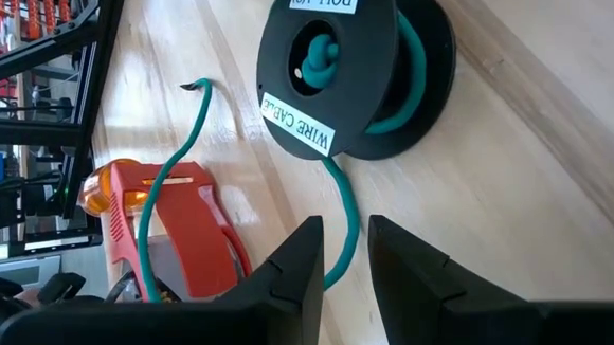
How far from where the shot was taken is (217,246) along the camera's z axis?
20.5 centimetres

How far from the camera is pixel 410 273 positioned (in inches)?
2.92

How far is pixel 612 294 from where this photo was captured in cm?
8.2

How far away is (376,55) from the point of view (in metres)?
0.10

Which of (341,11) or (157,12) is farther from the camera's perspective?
(157,12)

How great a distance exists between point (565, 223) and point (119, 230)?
0.728 feet

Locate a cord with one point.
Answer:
(346, 240)

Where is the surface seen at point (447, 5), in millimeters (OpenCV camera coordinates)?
(47, -56, 113)

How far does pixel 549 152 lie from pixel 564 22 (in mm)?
35

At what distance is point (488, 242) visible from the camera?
0.343 feet

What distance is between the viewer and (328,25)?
4.43 inches

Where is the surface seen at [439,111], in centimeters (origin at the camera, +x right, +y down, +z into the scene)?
(4.5, -2.1, 11.5)

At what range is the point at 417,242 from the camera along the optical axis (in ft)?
0.26

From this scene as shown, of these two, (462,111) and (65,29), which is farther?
(65,29)

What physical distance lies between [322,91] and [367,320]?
3.73 inches

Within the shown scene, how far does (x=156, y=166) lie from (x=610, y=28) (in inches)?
9.68

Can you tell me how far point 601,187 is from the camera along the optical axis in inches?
3.27

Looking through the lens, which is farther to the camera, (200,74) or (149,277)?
(200,74)
